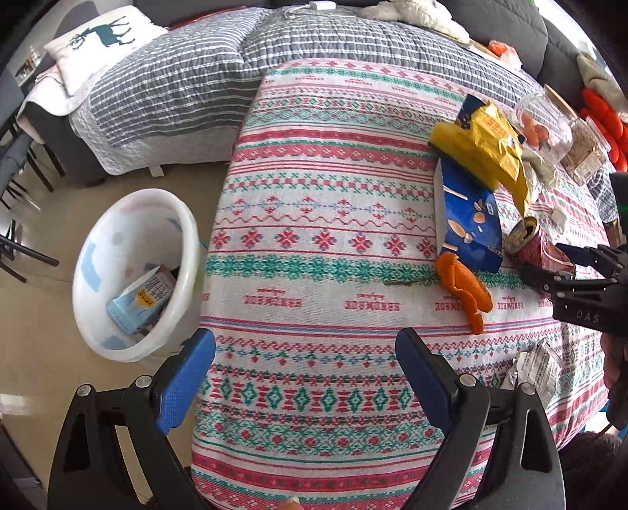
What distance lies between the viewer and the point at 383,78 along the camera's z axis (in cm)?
27.5

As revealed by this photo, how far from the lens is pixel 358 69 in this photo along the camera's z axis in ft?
0.918

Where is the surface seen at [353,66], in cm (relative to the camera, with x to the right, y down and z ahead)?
(7.2, -31.3, 28.1)

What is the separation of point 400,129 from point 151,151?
1.988ft

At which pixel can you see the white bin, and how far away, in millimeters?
(118, 271), 263 millimeters

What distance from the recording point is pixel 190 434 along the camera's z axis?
385 mm

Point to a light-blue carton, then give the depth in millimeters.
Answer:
(141, 302), 259 millimeters

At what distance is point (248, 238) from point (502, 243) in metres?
0.247

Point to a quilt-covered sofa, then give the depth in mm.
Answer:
(177,79), 320 mm

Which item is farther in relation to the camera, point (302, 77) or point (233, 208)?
point (302, 77)

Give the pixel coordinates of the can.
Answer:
[534,247]

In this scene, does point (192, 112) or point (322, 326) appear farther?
point (192, 112)

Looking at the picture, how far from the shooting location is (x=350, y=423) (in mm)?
136

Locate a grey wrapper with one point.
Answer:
[538, 369]

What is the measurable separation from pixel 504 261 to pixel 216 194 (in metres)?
0.617

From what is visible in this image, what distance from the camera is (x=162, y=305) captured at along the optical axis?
0.941ft

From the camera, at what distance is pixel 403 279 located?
175 millimetres

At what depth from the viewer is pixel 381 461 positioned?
0.123 meters

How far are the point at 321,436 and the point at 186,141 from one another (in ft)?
2.027

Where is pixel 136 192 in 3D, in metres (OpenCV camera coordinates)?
(-0.200, -0.085, 0.221)

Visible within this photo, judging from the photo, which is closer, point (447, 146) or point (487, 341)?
point (487, 341)

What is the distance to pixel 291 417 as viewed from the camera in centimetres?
13.9
